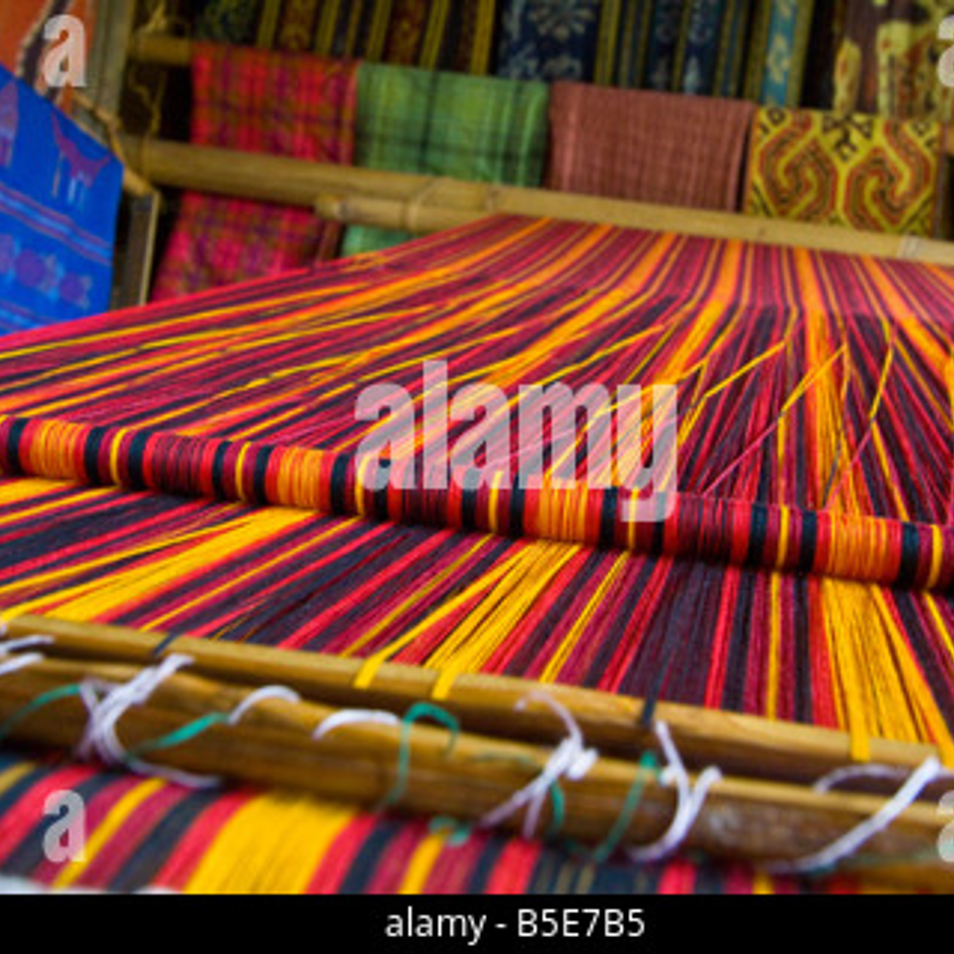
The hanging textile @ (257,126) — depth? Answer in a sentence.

The distance between the camera and the hanging textile @ (257,126) comes out to 140.2 centimeters.

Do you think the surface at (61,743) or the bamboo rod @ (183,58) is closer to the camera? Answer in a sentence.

When the surface at (61,743) and the bamboo rod @ (183,58) are compared by distance to the camera, the closer is the surface at (61,743).

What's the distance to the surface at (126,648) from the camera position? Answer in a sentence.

The surface at (126,648) appears at a camera distance of 41.7 centimeters.

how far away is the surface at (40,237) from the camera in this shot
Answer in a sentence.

As far as I can tell, the surface at (40,237) is 118.4 centimeters from the camera.

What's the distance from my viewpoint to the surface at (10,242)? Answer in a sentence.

Measured from the camera, the surface at (10,242) is 113.4 centimeters away.

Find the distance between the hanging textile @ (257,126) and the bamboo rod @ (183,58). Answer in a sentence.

The actual distance between the hanging textile @ (257,126) and the bamboo rod @ (183,58) is close to 14.6 centimeters.

